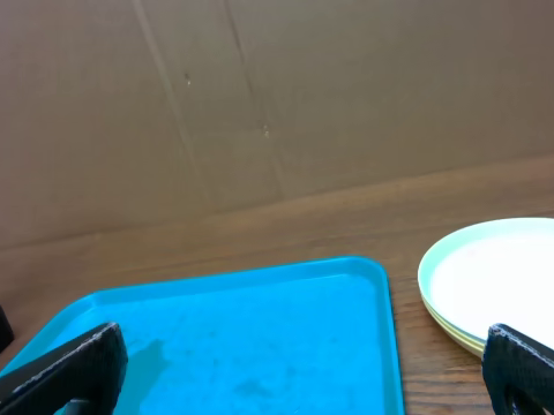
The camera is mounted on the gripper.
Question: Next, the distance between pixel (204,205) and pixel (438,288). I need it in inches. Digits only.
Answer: 18.6

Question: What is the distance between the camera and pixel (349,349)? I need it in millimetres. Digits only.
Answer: 319

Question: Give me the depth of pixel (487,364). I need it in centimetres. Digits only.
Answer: 8.9

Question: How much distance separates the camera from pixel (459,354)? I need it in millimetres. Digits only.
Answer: 285

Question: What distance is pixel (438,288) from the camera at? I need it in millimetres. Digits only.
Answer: 335

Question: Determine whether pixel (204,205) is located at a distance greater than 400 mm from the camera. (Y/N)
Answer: Y

